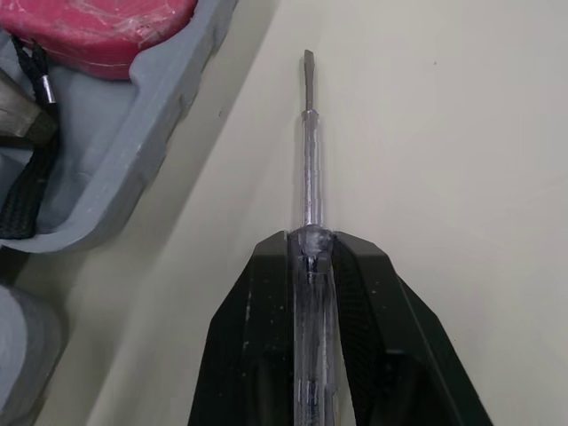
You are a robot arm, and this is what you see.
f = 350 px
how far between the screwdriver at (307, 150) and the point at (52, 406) 0.098 m
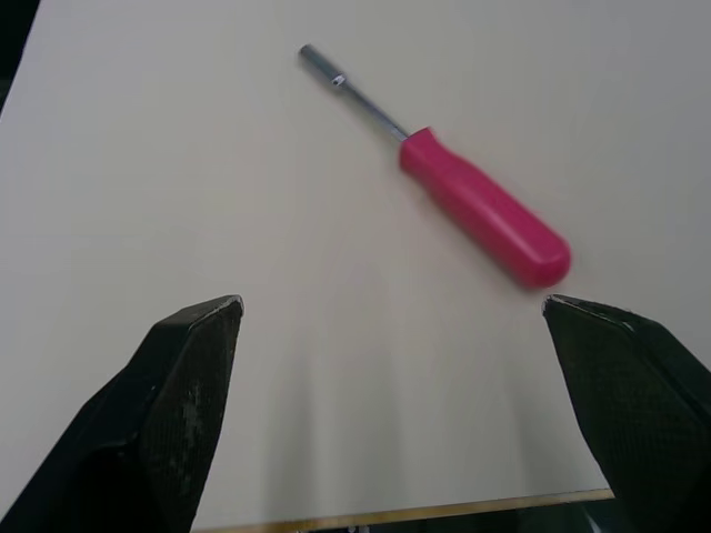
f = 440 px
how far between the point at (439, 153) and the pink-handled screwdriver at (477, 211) 0.032 m
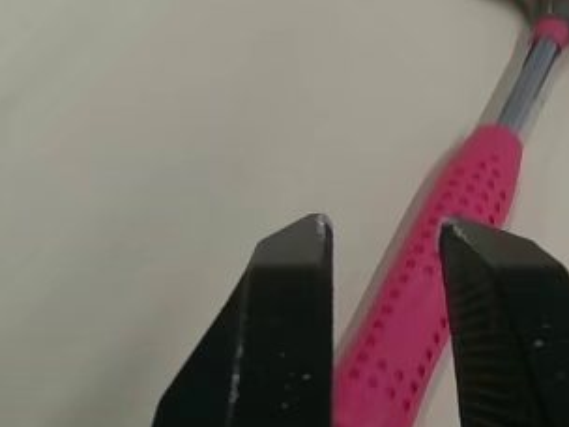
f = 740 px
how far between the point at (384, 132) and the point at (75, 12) 0.092 m
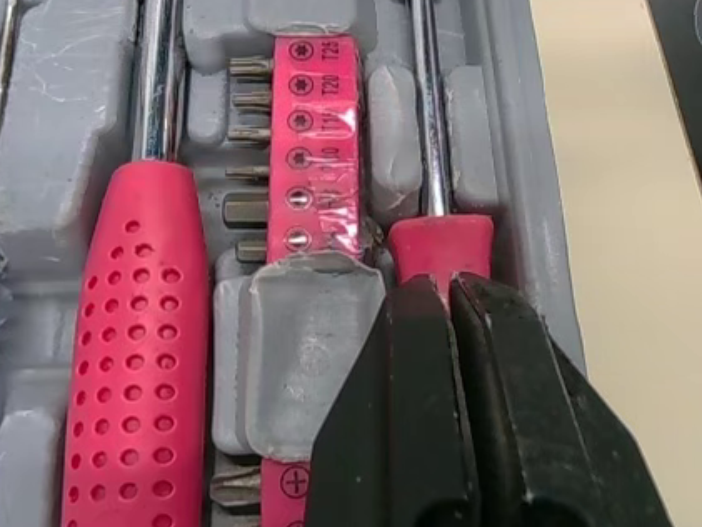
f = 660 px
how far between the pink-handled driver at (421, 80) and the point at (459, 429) 0.082 m
